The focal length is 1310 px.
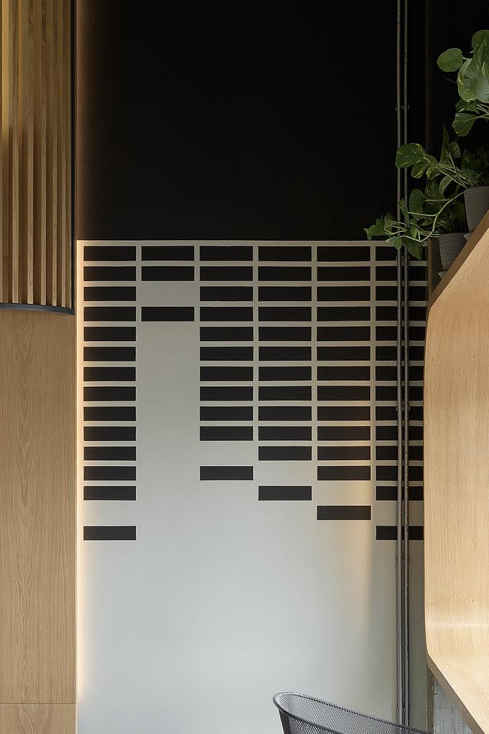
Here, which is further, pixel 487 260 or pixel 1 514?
pixel 1 514

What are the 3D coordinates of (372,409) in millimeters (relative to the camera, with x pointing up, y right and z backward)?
(-148, 454, -4625)

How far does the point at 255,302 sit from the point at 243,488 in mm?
658

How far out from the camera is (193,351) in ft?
15.3

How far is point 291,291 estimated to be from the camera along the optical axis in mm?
4668

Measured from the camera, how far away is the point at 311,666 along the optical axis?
4524 millimetres

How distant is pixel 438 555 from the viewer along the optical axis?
423 centimetres

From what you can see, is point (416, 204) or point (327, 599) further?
point (327, 599)

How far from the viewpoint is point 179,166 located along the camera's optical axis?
473 centimetres

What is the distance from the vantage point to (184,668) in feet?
14.9

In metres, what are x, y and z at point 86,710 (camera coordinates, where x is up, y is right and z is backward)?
(-1.21, -0.56, -4.57)

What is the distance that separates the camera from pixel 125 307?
4697 mm

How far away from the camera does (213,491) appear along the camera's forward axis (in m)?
4.62

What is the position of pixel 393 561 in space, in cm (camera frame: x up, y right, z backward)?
(-68, 52, -454)

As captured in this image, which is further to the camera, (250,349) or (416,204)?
(250,349)

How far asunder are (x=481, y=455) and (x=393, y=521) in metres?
0.47

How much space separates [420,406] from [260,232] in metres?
0.83

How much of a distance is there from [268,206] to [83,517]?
1275mm

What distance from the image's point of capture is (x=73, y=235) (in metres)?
4.58

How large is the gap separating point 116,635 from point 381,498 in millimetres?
1051

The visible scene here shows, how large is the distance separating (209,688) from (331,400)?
3.63ft
